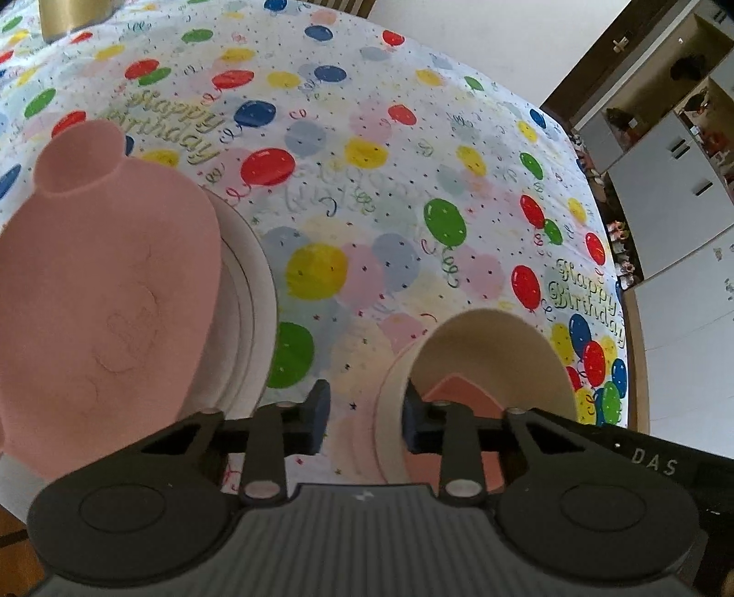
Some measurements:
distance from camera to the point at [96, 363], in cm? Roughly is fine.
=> 15
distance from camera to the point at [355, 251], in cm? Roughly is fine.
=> 26
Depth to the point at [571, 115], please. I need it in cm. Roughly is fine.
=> 238
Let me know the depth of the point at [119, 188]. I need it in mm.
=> 175
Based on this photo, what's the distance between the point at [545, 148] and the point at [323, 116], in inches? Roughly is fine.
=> 15
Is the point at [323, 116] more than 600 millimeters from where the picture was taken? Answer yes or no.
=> no
